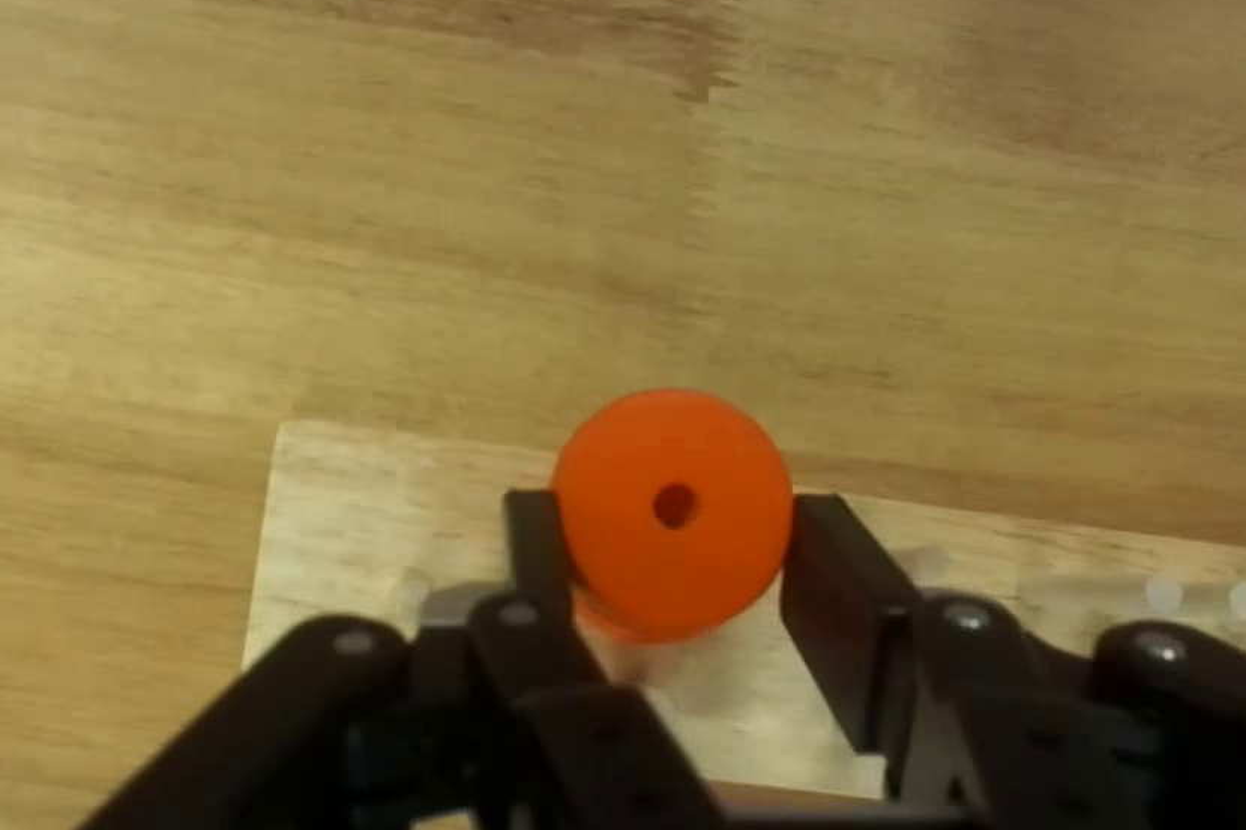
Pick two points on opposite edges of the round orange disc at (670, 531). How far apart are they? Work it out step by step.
Real size ≈ 3.6 cm
Endpoints: (585, 420), (735, 617)
Size in pixels = √((735 - 585)² + (617 - 420)²) = 248 px
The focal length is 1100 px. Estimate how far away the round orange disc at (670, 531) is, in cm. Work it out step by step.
Depth = focal length · real size / size in pixels = 1100 · 3.6 / 248 = 16.0 cm
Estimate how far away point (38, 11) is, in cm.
21.1
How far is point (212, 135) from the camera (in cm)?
21.1
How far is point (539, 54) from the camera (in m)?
0.220
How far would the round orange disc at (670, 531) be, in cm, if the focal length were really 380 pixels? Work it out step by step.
Depth = focal length · real size / size in pixels = 380 · 3.6 / 248 = 5.5 cm
